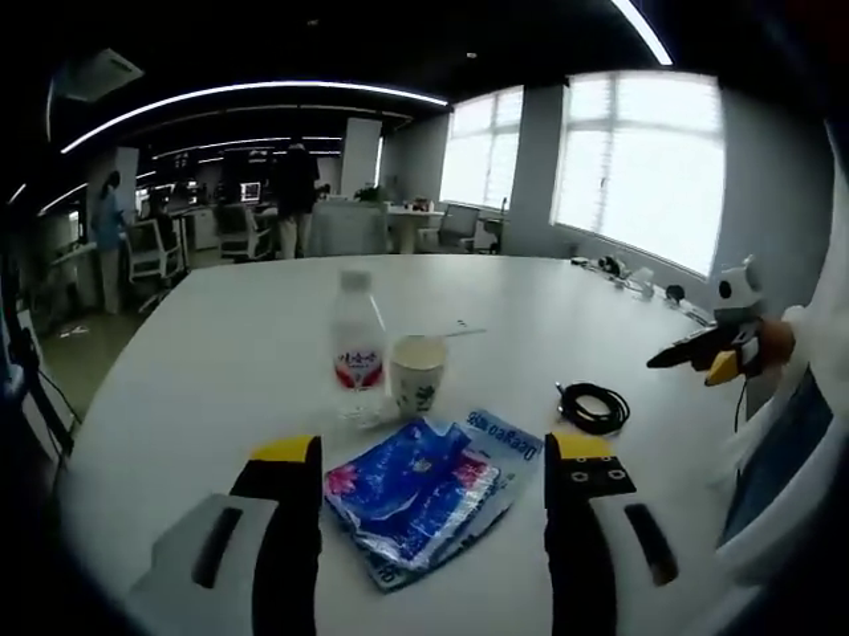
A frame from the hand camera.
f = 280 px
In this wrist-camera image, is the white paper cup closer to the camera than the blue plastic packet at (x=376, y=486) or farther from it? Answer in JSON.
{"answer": "farther"}
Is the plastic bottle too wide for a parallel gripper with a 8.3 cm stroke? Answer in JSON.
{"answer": false}
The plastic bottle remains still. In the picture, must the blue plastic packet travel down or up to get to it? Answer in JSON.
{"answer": "up"}
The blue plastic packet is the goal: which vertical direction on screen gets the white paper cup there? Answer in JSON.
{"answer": "down"}
